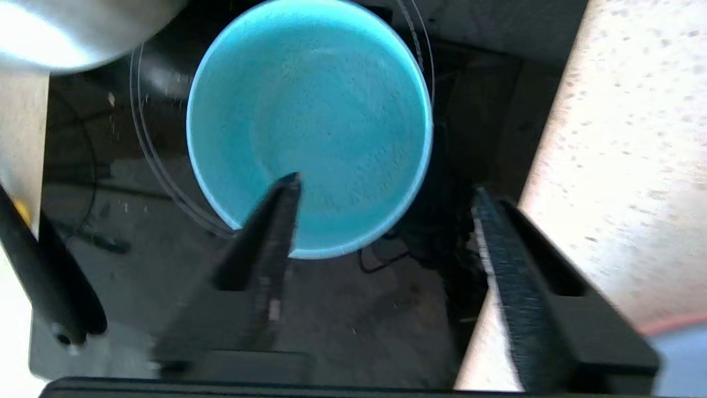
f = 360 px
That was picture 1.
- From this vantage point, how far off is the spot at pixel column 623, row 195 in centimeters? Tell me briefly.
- About 19.0 cm.
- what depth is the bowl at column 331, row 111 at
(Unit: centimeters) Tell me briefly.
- Somewhere near 19.7 cm.
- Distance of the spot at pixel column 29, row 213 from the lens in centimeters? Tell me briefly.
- Maybe 24.3 cm.
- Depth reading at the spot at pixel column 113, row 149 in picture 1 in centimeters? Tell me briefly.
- It's roughly 23.8 cm from the lens.
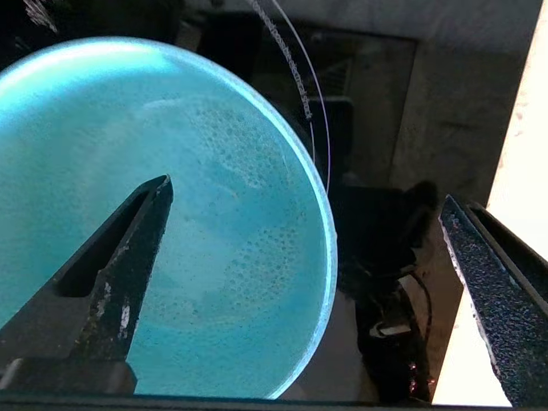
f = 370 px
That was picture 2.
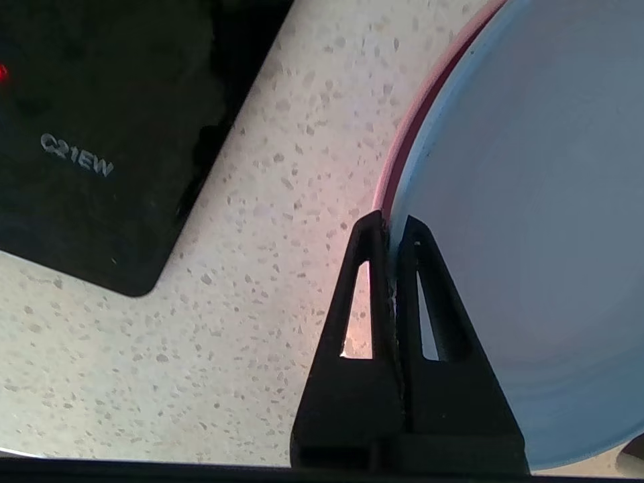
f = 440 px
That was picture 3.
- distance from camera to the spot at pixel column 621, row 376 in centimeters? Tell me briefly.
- Its depth is about 18.7 cm.
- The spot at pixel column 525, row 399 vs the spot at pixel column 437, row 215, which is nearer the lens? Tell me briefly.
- Closer: the spot at pixel column 437, row 215
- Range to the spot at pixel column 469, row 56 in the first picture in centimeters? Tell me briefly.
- Around 19.2 cm.
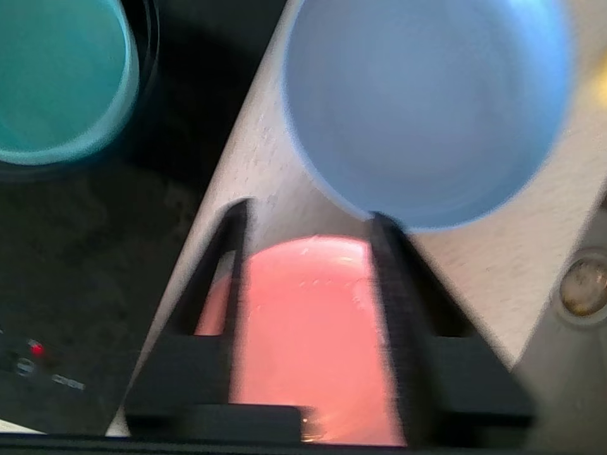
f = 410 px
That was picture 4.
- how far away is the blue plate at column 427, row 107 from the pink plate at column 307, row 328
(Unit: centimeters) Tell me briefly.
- Looks like 18.3 cm.
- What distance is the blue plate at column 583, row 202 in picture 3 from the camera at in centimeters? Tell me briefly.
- It's 16.6 cm away.
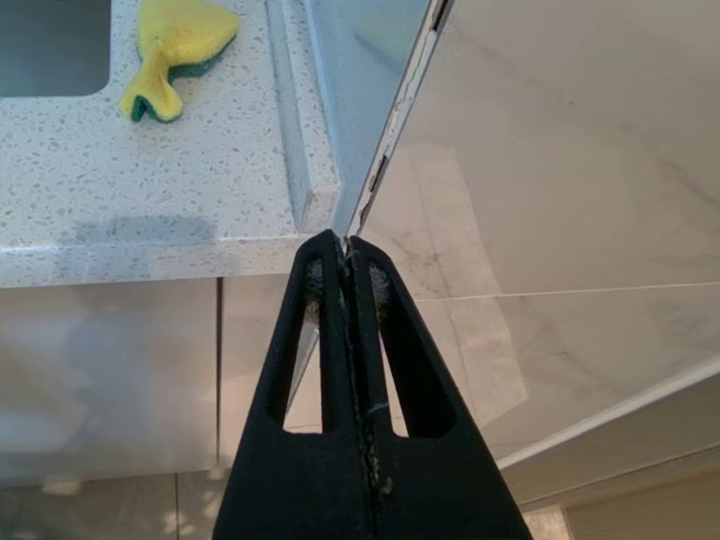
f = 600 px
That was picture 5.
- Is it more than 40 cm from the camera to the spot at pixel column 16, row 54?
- Yes.
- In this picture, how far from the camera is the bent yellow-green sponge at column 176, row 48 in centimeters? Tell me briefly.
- Somewhere near 32.5 cm.
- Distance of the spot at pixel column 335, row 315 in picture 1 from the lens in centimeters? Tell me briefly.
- About 23.1 cm.
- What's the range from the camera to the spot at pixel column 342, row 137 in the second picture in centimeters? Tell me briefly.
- It's about 15.0 cm away.
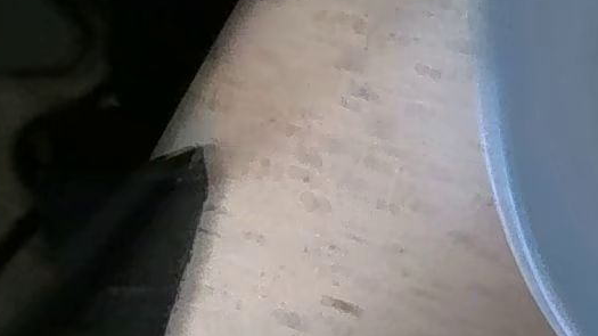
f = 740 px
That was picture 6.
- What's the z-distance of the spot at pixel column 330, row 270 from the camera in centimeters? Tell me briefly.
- It's 13.3 cm away.
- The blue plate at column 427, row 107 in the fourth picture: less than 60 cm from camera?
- Yes.
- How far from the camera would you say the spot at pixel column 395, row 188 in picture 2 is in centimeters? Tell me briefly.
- That's 15.0 cm.
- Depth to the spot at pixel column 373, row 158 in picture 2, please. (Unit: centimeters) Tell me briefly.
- I'd say 14.9 cm.
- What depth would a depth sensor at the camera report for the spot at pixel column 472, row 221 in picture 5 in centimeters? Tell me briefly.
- About 27.0 cm from the camera.
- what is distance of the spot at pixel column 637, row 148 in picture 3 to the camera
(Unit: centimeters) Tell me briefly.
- Its depth is about 16.1 cm.
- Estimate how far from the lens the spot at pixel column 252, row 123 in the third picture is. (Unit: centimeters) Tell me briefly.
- 15.5 cm, roughly.
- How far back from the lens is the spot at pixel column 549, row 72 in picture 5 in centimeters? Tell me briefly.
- Close to 19.3 cm.
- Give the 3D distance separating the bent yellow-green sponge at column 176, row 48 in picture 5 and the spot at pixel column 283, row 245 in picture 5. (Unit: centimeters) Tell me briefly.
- About 12.9 cm.
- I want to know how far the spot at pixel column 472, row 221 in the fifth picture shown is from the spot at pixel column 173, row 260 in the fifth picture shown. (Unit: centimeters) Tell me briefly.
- Close to 14.7 cm.
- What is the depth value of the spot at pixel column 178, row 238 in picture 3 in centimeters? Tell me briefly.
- 16.8 cm.
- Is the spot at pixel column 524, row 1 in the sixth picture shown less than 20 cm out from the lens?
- Yes.
